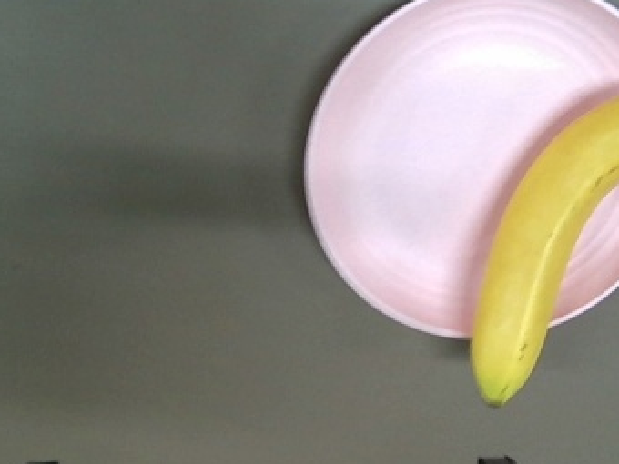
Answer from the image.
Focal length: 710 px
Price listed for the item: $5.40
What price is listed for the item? $5.40
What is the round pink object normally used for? It is a plate, normally used for holding or serving food.
The spot at 503,221 vs the spot at 0,252: is the first one farther from the camera? No.
So how far away from us is the spot at 230,17 in this picture? Round it. Roughly 0.37 m.
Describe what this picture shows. A yellow banana rests across a round pink plate on a plain grey surface, seen from above.
The banana located at 567,222 is how far from the camera? Round it. Roughly 0.35 m.
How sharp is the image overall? Slightly soft and grainy
i need the depth for the spot at 479,37
Round it. Roughly 0.36 m.
